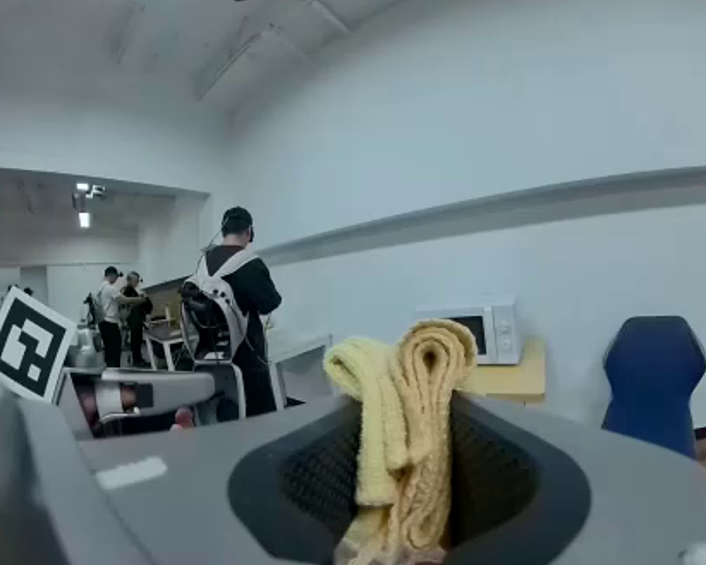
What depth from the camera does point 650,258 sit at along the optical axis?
29.73 inches

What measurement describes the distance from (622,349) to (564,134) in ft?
3.604

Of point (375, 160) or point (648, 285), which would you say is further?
point (375, 160)

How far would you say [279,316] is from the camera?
261.7cm

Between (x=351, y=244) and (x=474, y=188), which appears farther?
(x=351, y=244)

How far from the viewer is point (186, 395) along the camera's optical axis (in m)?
0.242

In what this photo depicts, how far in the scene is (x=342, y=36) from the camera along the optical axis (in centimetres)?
172.6

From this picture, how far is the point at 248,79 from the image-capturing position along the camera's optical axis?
231.8 centimetres

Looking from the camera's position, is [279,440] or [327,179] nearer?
[279,440]

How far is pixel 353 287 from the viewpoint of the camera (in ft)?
6.431

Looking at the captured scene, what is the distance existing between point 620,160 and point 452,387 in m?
1.468

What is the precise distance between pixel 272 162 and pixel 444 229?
1.732 metres

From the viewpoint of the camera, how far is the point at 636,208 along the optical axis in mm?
778

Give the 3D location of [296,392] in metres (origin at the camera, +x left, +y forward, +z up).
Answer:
(0.585, 2.532, -1.083)

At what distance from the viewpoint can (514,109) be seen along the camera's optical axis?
1.013m

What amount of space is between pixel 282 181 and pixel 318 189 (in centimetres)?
48.9

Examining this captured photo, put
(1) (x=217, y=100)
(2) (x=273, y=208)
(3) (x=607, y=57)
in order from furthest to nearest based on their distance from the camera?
(1) (x=217, y=100) → (2) (x=273, y=208) → (3) (x=607, y=57)

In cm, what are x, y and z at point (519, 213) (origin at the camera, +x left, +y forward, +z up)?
(-88.3, 117.4, 37.1)

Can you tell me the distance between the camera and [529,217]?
3.746 feet

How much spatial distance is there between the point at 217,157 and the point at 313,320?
7.193 feet

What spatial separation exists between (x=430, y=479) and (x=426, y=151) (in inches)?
61.54

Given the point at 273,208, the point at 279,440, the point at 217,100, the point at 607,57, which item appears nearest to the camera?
the point at 279,440

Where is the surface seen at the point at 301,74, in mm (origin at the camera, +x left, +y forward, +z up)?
(567, 2041, 1898)
